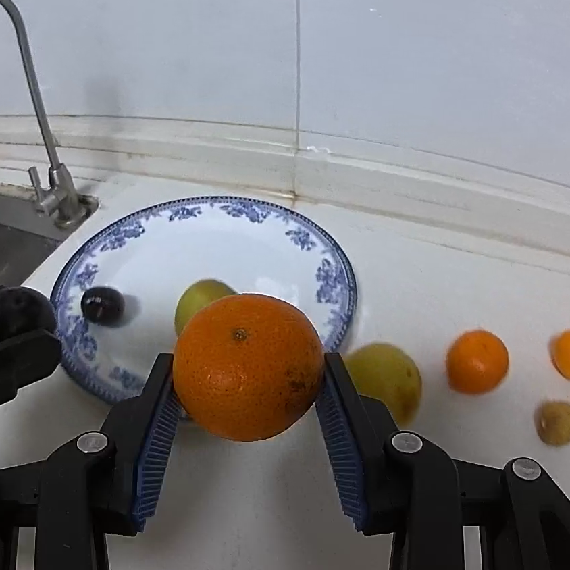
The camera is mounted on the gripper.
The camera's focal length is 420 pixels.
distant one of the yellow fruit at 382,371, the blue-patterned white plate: The blue-patterned white plate
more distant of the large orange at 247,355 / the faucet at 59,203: The faucet
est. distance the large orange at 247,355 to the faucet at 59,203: 34.5 cm
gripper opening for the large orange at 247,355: 3.8 cm
